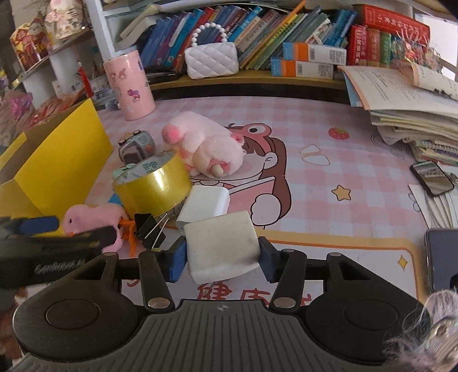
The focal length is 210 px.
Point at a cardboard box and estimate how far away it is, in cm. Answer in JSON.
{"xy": [51, 167], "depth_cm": 21.7}
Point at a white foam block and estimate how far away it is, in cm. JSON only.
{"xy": [223, 244], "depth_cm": 12.9}
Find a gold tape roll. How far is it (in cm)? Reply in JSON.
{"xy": [158, 184], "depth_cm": 19.6}
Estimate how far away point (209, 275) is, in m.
0.121
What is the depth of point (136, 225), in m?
0.185
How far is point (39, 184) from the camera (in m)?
0.193
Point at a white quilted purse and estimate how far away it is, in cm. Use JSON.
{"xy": [212, 59], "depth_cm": 43.4}
